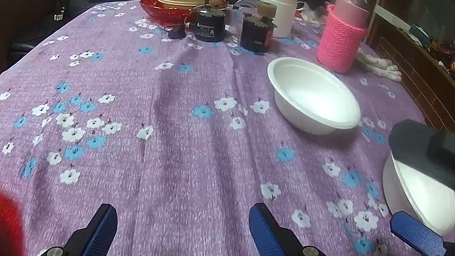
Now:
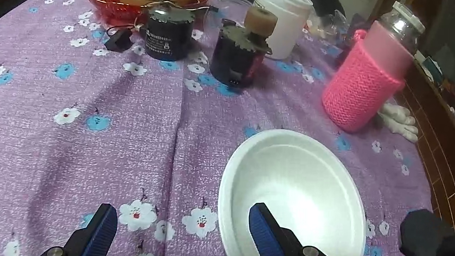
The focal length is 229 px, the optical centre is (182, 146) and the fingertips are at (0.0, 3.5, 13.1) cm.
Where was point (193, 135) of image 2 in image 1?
[243, 71]
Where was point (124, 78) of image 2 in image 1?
[191, 50]
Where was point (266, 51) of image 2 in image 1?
[273, 27]
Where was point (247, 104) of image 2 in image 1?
[268, 59]
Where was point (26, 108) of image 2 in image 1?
[129, 67]
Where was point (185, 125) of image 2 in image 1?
[237, 67]
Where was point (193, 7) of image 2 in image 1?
[221, 8]
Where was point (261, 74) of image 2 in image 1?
[273, 44]
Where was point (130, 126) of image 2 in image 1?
[206, 68]
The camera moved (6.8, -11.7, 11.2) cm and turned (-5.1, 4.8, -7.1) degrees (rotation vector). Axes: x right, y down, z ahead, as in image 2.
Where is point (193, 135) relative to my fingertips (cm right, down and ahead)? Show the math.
Same point in image 1: (243, 71)
Lens distortion: too large to triangulate
Depth by eye ≈ 19.8 cm
Right of the camera = (x - centre x) · depth / focal length = (193 - 182) · 19.8 / 229 = 1.0 cm
Down from the camera = (y - centre y) · depth / focal length = (135 - 146) · 19.8 / 229 = -1.0 cm
From the fingertips = (right, down, depth) - fingertips = (1.0, -1.0, 19.8) - (0.0, 3.5, 13.1) = (1.0, -4.5, 6.7) cm
Between the fingers? no
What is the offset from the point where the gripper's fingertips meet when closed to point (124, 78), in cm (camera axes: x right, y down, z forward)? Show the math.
Same point in image 1: (191, 50)
Lens distortion: too large to triangulate
Depth by eye ≈ 22.5 cm
Right of the camera ≈ -6.0 cm
Down from the camera ≈ -7.1 cm
From the fingertips = (right, down, depth) - fingertips = (-6.0, -7.1, 22.5) - (0.0, 3.5, 13.1) = (-6.0, -10.6, 9.4) cm
Between the fingers? no
